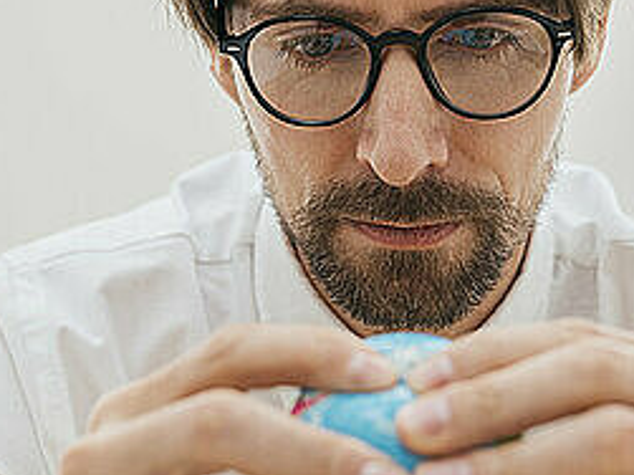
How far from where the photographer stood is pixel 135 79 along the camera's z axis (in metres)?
2.60

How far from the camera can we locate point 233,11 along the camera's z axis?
5.48 ft

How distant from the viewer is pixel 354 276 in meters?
1.58

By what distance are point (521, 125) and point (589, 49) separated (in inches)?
5.3

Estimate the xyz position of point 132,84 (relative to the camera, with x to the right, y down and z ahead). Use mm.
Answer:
(-274, -227, 2599)

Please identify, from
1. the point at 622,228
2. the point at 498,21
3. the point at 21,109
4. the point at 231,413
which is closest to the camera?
the point at 231,413

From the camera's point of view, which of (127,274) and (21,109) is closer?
(127,274)

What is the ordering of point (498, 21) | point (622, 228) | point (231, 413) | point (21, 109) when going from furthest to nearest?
1. point (21, 109)
2. point (622, 228)
3. point (498, 21)
4. point (231, 413)

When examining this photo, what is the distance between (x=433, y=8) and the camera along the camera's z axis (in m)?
1.49

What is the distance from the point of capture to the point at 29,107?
2.56 m

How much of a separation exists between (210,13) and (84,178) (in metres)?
0.88

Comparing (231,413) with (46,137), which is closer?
(231,413)

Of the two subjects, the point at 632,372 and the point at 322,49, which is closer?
the point at 632,372

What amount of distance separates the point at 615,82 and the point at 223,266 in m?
1.13

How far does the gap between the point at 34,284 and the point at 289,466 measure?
808mm

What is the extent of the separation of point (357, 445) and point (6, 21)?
5.61ft

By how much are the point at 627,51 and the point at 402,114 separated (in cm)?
132

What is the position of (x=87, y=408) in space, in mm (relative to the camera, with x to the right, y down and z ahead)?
(-223, 166, 1682)

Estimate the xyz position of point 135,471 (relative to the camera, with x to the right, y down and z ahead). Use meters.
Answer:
(-0.10, 0.13, 0.99)

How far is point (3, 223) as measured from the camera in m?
2.56

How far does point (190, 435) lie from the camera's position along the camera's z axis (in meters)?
0.97

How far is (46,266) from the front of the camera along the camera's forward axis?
1728 mm

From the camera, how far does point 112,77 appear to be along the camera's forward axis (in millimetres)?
2588
